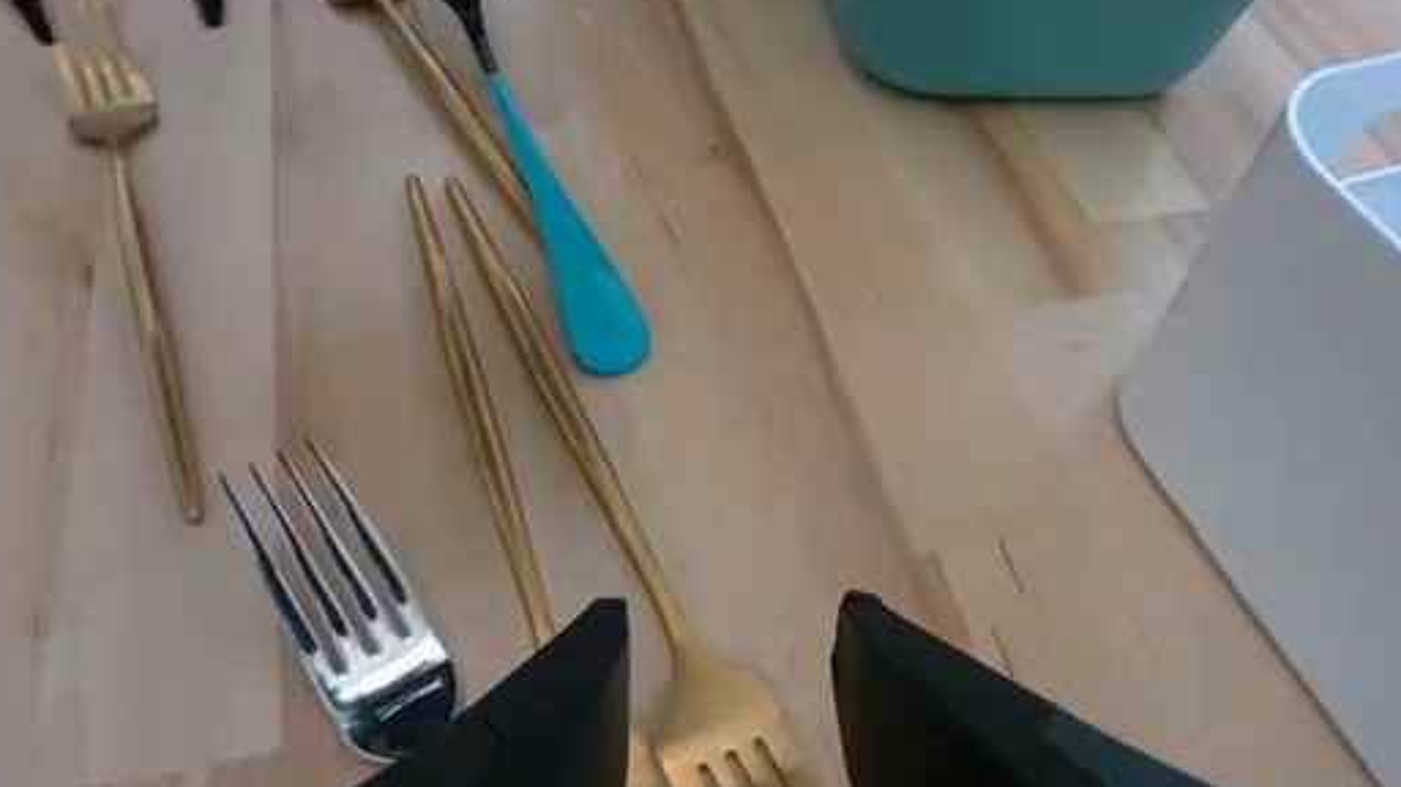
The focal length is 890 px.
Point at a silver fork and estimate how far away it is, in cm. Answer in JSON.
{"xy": [375, 659], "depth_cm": 18.0}
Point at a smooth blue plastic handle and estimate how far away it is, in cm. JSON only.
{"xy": [604, 326], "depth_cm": 22.6}
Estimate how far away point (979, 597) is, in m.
0.196
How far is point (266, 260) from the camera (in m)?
0.236
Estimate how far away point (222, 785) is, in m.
0.167
